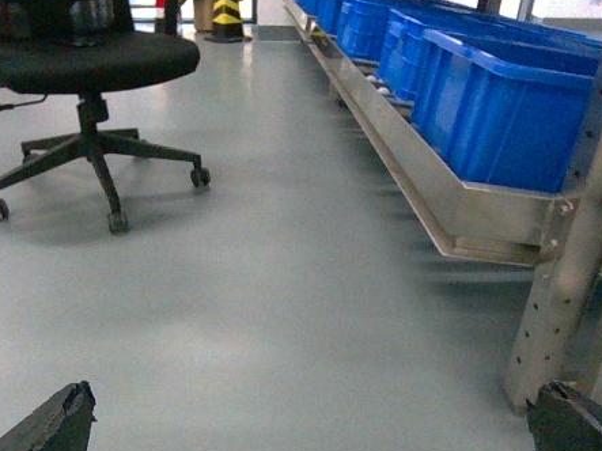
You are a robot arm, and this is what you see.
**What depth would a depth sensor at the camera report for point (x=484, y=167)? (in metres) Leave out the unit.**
0.80

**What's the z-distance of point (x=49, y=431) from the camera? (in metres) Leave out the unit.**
0.08

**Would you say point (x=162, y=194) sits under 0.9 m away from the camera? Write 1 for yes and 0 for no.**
0

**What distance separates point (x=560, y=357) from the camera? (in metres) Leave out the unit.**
0.81

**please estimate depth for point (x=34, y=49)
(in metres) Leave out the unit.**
1.36

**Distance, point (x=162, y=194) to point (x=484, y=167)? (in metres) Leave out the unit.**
1.09

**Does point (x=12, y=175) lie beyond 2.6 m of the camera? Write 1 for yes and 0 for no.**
0

